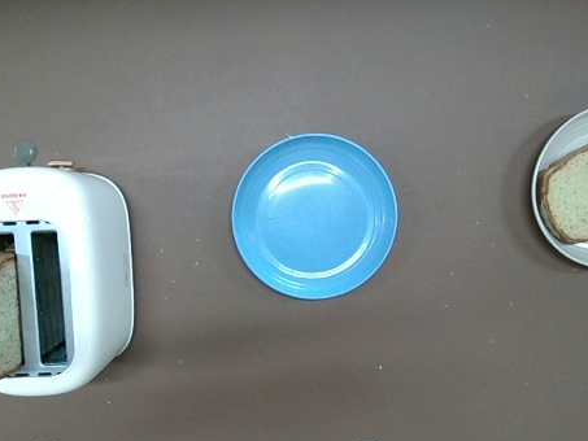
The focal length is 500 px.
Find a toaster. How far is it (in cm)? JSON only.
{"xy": [60, 213], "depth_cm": 46.8}
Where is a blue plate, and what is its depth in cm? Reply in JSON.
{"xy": [313, 206], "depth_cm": 61.8}
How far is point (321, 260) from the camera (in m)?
0.624
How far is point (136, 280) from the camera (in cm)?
63.6
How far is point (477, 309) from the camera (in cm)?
63.8
